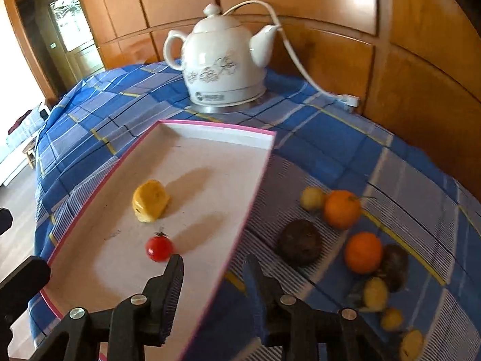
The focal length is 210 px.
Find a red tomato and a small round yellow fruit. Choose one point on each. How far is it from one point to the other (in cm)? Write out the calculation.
Red tomato: at (159, 248), depth: about 18.5 cm
Small round yellow fruit: at (312, 198), depth: about 19.7 cm
Difference across the image: about 15.7 cm
Depth difference = 19.7 - 18.5 = 1.2 cm
Distance = sqrt(difference across the image^2 + depth difference^2) = sqrt(15.7^2 + 1.2^2) = 15.7 cm
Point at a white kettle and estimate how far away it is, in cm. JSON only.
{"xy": [223, 61], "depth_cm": 27.0}
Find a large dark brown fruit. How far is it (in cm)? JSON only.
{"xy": [299, 242], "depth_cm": 17.0}
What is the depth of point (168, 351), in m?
0.146
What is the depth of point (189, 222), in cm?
22.0
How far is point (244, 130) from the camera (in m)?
0.258
